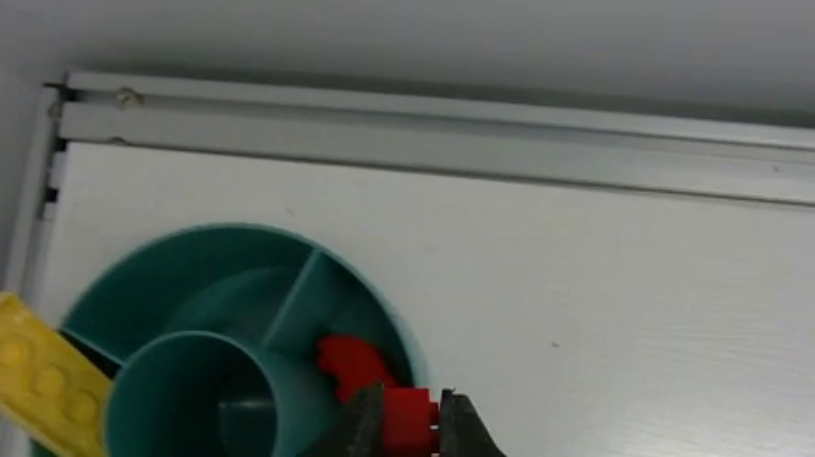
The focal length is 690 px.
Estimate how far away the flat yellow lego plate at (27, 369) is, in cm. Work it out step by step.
Physical span ≈ 3.3 cm
Opposite edges: (28, 435), (85, 357)
Span in pixels = √((85 - 28)² + (435 - 357)²) = 97 px
Distance from the camera = focal length × physical span / span in pixels = 690 × 3.3 / 97 = 23.5 cm
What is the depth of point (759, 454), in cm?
32.3
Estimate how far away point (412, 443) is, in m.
0.128
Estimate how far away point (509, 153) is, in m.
0.364
